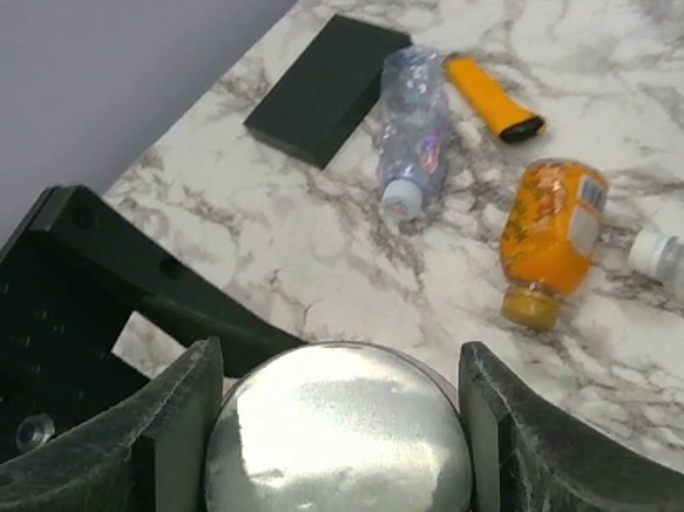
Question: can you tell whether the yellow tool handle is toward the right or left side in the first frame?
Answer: right

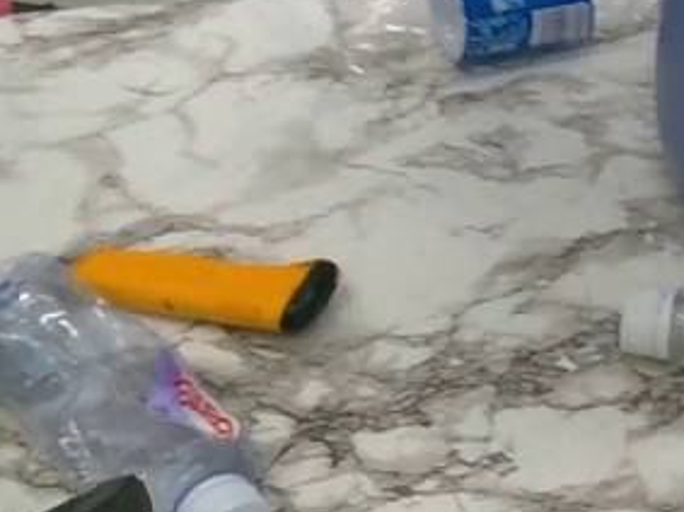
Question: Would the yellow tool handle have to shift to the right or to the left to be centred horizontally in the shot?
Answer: right

